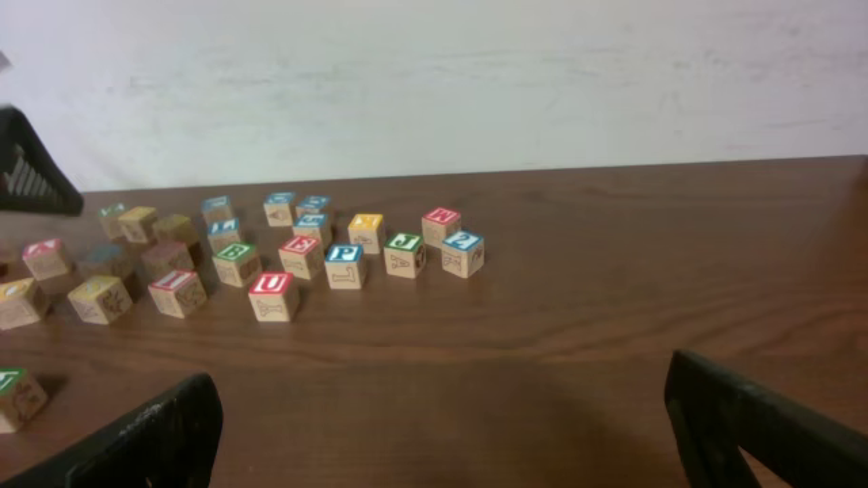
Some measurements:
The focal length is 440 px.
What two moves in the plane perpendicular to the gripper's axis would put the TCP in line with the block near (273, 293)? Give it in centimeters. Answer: Left by 12.9 centimeters, then down by 11.6 centimeters.
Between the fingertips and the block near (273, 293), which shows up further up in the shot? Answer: The block near (273, 293).
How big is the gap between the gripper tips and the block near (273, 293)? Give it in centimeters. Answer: 29.3 centimeters.
